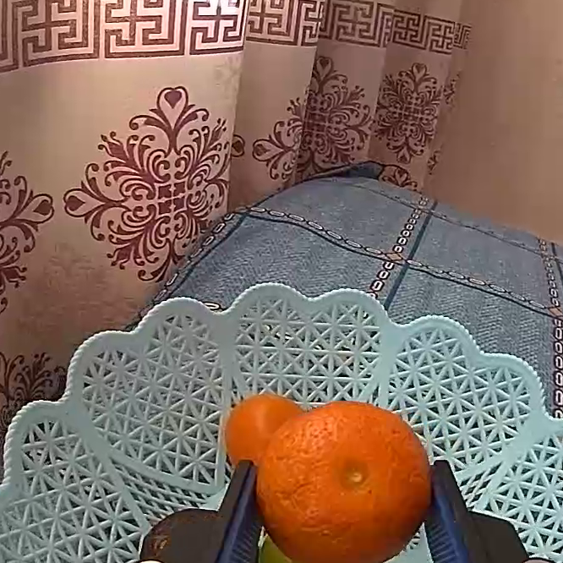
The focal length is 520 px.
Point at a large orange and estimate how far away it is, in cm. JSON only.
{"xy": [343, 477], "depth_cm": 9.9}
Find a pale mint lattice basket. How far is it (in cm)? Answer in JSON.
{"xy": [127, 450], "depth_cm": 18.5}
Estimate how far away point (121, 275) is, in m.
0.336
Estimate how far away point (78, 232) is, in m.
0.312
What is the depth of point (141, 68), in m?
0.259
